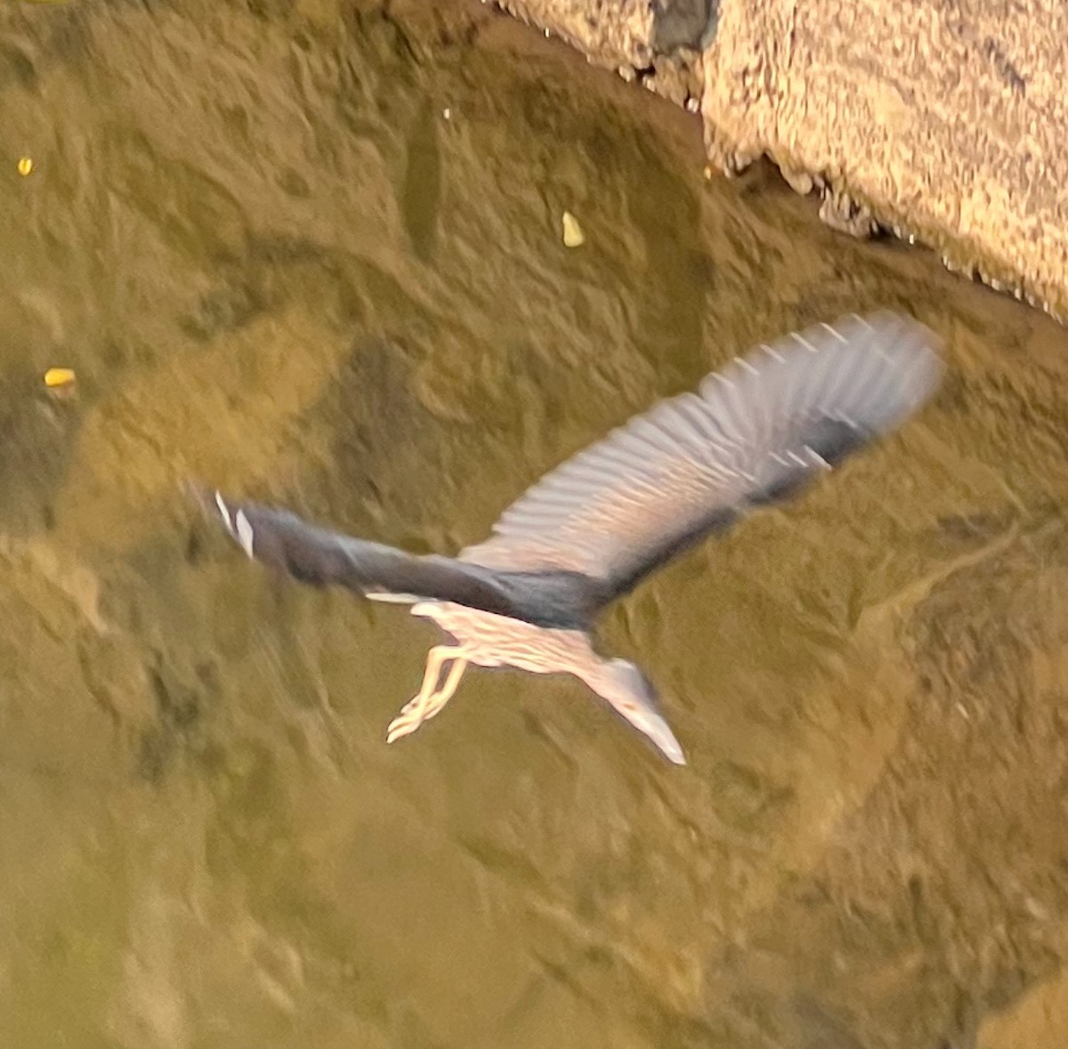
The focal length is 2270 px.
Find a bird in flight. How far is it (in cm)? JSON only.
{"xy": [621, 514], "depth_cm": 160.4}
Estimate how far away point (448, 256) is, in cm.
227.8
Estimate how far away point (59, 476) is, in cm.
209.2
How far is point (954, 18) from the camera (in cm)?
208.2
